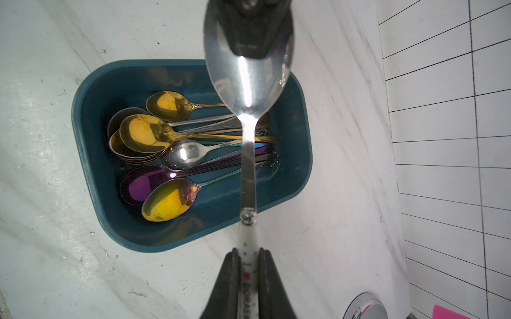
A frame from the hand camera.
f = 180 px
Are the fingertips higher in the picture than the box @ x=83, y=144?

no

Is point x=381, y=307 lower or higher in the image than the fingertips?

lower

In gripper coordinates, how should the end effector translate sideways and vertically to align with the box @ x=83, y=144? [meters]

0.129 m to the left / 0.036 m up

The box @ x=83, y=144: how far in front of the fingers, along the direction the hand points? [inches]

around 2.6 in

